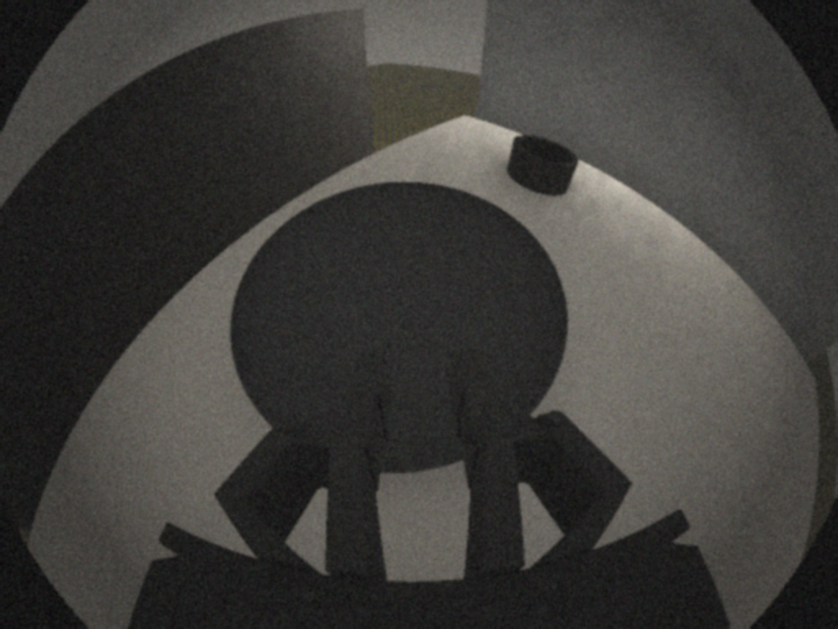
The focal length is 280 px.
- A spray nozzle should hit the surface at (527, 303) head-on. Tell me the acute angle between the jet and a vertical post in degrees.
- About 24°.
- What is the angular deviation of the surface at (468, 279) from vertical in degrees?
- About 90°.
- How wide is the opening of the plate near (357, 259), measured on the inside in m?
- About 0.26 m.
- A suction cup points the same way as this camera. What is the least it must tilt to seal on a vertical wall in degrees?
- About 58°.
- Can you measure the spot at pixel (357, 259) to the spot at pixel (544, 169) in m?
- About 0.25 m.
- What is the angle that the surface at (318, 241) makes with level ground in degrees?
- About 23°.
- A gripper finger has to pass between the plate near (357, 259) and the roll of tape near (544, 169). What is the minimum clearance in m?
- About 0.11 m.
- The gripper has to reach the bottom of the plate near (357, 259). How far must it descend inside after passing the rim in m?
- About 0.03 m.
